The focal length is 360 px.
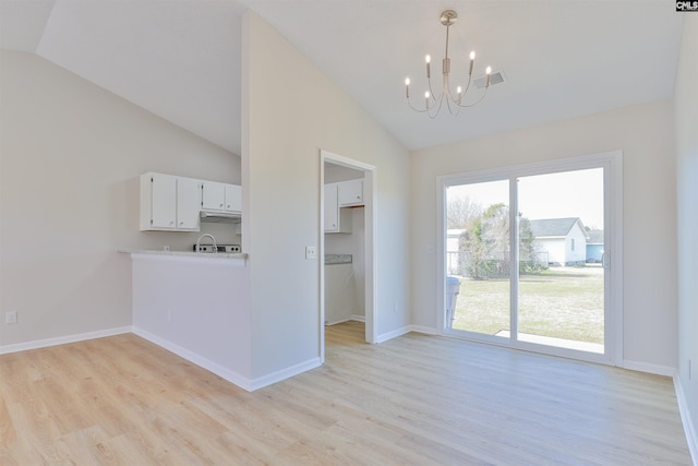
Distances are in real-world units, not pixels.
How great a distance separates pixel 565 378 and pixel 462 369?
83cm

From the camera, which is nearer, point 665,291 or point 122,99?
point 665,291

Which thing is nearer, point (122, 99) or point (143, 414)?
point (143, 414)

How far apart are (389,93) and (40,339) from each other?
4.74 metres

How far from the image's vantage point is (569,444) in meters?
2.04

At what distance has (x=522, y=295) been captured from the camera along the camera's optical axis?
3.85 m

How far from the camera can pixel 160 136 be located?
4941 mm

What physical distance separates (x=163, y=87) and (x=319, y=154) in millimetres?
2272

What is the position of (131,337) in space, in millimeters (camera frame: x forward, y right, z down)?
(4406, -2696, 1298)

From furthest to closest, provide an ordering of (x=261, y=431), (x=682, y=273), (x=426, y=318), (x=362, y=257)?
(x=362, y=257)
(x=426, y=318)
(x=682, y=273)
(x=261, y=431)

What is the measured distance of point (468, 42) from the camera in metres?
2.86

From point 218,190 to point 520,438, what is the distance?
456 cm

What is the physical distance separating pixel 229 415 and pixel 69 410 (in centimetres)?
114

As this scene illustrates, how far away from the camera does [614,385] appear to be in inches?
113

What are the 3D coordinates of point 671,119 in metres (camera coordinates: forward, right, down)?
(3.06, 2.77, -0.98)

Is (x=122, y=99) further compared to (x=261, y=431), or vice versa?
(x=122, y=99)

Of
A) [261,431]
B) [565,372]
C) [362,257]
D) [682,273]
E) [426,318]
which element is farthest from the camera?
[362,257]

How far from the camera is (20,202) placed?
3.89 meters

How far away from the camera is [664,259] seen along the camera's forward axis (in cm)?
304

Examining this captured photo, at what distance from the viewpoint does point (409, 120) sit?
4062 millimetres

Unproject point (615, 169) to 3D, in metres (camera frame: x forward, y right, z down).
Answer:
(3.29, 2.47, -0.59)

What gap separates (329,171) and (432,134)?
6.16 ft

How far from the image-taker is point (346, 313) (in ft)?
17.4
